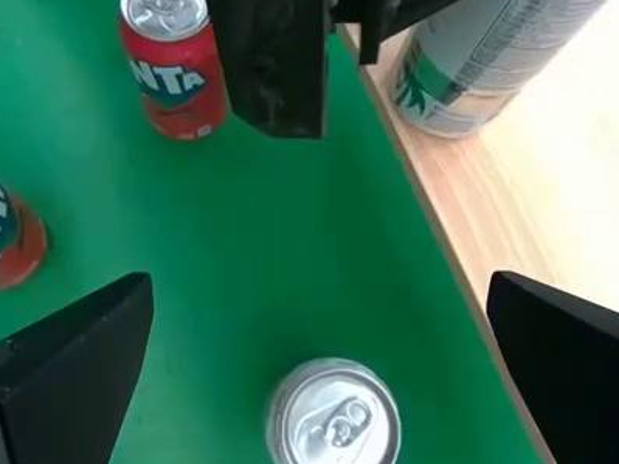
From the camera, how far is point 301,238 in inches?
15.18

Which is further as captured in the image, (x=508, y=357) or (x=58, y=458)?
(x=508, y=357)

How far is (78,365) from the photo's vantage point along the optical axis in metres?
0.073

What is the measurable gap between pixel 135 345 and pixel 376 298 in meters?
0.298

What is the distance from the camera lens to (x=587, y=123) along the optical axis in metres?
0.271

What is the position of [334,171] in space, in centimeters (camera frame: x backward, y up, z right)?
(-40.4, 4.9, 1.9)

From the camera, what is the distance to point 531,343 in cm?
9.5

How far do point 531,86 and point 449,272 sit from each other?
16.6cm

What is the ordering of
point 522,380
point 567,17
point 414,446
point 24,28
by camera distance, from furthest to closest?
1. point 24,28
2. point 414,446
3. point 567,17
4. point 522,380

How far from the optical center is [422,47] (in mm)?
212

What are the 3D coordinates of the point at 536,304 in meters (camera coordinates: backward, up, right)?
(-0.093, -0.013, 0.041)

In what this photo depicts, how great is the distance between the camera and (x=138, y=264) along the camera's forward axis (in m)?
0.363

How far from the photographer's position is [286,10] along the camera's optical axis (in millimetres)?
81

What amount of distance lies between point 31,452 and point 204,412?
299mm

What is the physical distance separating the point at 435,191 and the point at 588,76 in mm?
117

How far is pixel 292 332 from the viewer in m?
0.366

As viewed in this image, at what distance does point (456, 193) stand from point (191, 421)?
0.230m

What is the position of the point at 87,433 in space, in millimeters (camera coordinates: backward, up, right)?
(-78, -31, -35)

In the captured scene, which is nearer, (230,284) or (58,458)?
(58,458)

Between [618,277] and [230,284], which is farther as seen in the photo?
[230,284]

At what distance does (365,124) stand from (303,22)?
345 mm

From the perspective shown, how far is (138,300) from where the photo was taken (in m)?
0.098

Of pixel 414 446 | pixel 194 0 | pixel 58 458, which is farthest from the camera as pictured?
pixel 414 446
